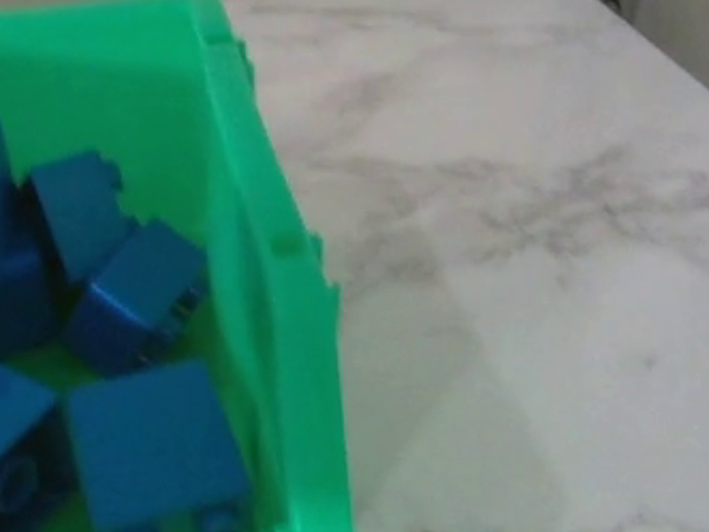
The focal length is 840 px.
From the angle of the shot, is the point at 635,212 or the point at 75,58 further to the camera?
the point at 635,212

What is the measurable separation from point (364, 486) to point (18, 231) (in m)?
0.111

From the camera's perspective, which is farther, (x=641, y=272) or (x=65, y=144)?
(x=641, y=272)

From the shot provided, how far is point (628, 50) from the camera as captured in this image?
0.401 metres

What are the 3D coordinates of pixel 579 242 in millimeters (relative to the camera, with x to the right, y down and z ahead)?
(72, -7, 285)

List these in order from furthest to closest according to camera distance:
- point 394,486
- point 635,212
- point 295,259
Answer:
point 635,212, point 394,486, point 295,259

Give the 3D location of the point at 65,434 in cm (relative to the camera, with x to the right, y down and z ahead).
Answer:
(-6.6, 3.9, 18.5)

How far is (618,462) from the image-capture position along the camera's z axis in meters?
0.215

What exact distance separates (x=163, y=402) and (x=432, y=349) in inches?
3.59

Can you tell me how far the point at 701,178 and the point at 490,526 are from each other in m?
0.175

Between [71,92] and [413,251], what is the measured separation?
11.8 cm

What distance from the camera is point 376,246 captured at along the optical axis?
10.98 inches

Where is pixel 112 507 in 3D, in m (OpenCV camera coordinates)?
(-0.047, 0.047, 0.157)

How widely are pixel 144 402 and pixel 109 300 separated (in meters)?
0.037

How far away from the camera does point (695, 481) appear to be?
0.694 feet

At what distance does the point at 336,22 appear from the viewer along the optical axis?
42.1cm

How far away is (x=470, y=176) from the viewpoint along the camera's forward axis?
31.4cm

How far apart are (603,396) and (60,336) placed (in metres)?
0.149

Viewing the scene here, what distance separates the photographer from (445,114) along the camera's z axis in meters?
0.349

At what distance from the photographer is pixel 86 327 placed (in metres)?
0.215

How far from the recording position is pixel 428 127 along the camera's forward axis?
0.341m

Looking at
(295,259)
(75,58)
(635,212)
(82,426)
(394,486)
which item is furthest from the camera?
(635,212)

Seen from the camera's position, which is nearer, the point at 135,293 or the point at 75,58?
the point at 135,293
